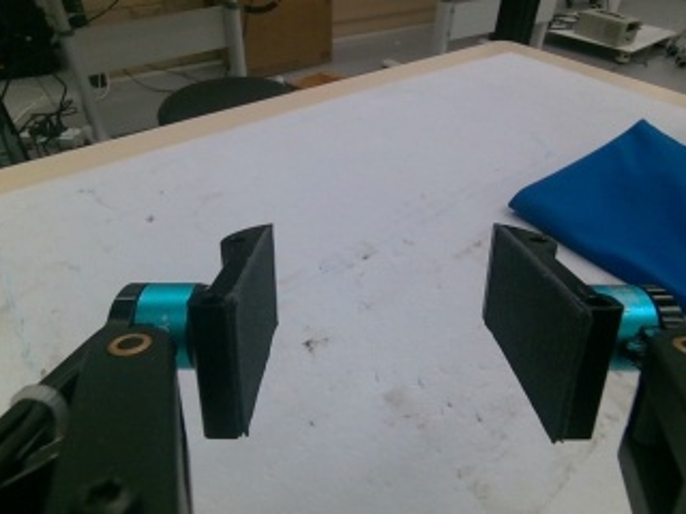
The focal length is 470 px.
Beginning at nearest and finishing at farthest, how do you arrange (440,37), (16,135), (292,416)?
(292,416)
(16,135)
(440,37)

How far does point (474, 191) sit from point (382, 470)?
23.7cm

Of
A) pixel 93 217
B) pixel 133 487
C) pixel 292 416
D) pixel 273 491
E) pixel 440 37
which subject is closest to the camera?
pixel 133 487

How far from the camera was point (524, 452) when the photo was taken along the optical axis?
0.195 meters

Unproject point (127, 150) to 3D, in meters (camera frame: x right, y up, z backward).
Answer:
(-0.183, 0.090, -0.391)

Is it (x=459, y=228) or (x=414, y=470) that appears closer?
(x=414, y=470)

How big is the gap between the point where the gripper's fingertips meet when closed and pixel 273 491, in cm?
11.4

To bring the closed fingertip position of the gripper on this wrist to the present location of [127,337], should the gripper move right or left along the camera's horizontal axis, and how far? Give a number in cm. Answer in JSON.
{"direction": "left", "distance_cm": 4.2}

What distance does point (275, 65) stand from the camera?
84.94 inches

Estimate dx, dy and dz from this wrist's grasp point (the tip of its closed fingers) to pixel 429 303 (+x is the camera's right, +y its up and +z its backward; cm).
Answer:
(3.9, -2.0, -15.1)

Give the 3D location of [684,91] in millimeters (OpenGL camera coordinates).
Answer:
(1638, 797, -2218)

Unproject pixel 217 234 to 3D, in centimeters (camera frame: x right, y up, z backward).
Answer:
(-8.2, 1.5, -30.4)

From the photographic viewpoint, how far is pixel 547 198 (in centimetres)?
33.0

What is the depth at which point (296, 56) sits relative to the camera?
2216mm

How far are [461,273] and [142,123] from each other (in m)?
1.798

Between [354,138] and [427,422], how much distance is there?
0.284m

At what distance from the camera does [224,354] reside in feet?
0.254

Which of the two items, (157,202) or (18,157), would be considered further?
(18,157)

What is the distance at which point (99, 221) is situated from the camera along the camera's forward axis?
311mm

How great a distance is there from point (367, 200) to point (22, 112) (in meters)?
1.955

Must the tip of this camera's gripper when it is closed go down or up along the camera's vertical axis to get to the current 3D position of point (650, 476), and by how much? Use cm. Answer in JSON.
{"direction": "down", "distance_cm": 2.6}

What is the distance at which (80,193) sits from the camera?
338mm

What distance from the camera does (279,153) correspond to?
1.292 feet

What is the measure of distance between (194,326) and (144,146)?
0.367 metres

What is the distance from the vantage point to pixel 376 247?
0.301 m

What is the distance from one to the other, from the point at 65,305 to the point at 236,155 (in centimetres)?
18.9

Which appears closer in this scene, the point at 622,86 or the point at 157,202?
the point at 157,202
